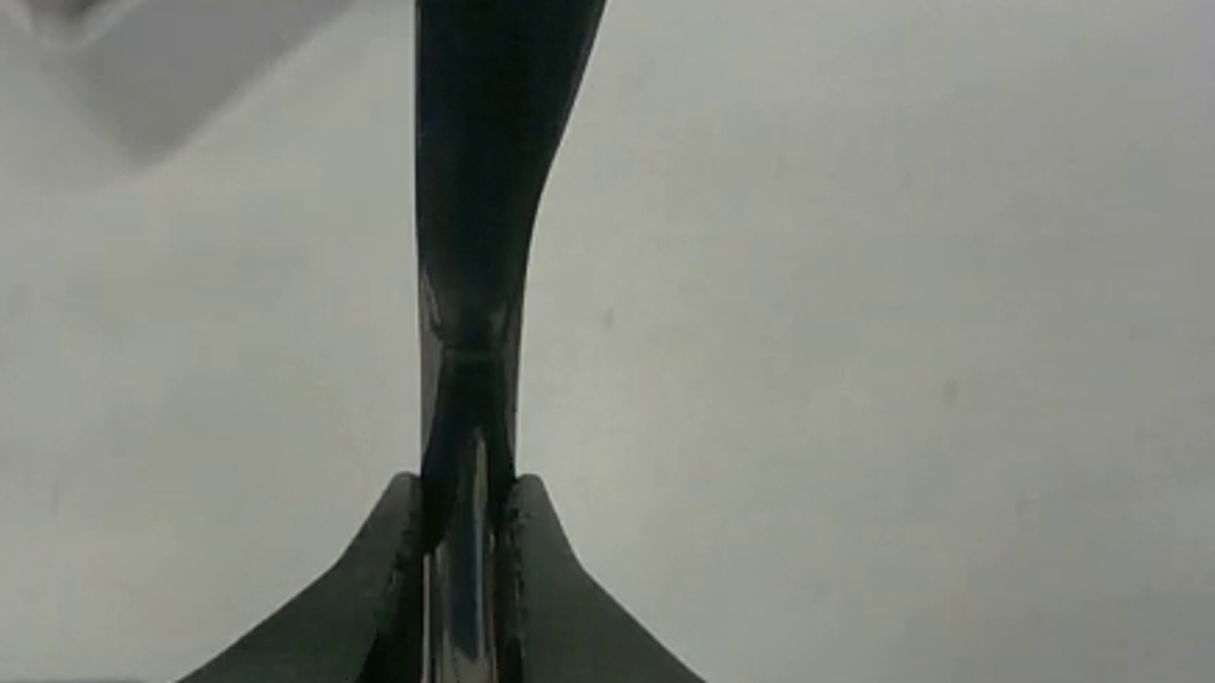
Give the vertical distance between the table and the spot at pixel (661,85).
Its height is 0.0 cm.
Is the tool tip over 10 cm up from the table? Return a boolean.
true
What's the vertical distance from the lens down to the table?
It's 30.9 cm up.
